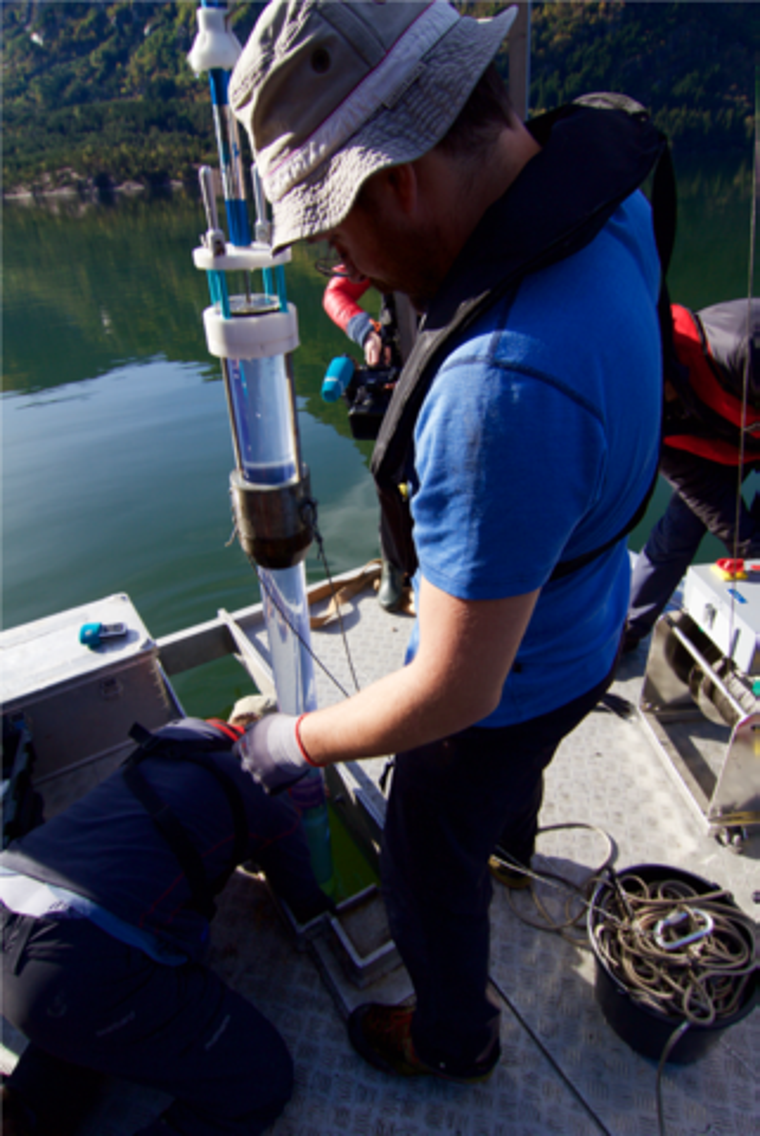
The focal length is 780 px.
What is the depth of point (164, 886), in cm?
141.8
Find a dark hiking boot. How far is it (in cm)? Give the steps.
Position in the image: (398, 1047)
Opposite edges: (349, 1023), (486, 1078)
Apparent span = sqrt((486 - 349)^2 + (1078 - 1023)^2) = 148 px
Physical span ≈ 29.7 cm
Distance from the camera = focal length * physical span / apparent span = 780 * 29.7 / 148 = 156.5 cm
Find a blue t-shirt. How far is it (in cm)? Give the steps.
Position in the image: (545, 455)
Opposite edges: (498, 725), (635, 195)
Apparent span = sqrt((635 - 498)^2 + (725 - 195)^2) = 547 px
Physical span ≈ 59.8 cm
Distance from the camera = focal length * physical span / apparent span = 780 * 59.8 / 547 = 85.3 cm
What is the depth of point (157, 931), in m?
1.371
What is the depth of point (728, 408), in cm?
206.4
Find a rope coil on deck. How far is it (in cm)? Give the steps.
Position in the image: (675, 947)
Opposite edges: (604, 900), (744, 992)
Apparent span = sqrt((744 - 604)^2 + (992 - 900)^2) = 168 px
Physical span ≈ 33.8 cm
Distance from the camera = focal length * physical span / apparent span = 780 * 33.8 / 168 = 156.9 cm
